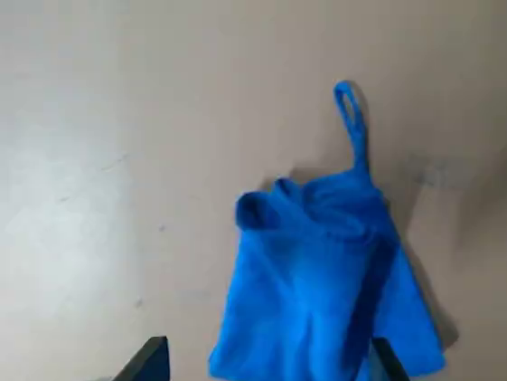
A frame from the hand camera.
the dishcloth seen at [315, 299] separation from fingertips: 5 centimeters
